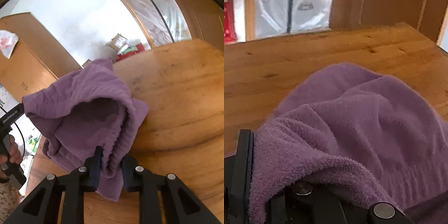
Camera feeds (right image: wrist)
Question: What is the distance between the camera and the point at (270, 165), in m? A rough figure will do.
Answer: 0.09 meters.

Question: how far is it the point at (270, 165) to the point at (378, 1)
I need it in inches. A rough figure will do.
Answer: 64 inches.

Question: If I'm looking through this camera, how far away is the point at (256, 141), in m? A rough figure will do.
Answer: 0.10 meters.

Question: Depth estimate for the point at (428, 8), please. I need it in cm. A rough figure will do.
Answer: 122 centimeters.

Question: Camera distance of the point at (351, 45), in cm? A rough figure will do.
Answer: 48 centimeters.

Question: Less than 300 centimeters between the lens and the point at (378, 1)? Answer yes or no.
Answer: Yes.

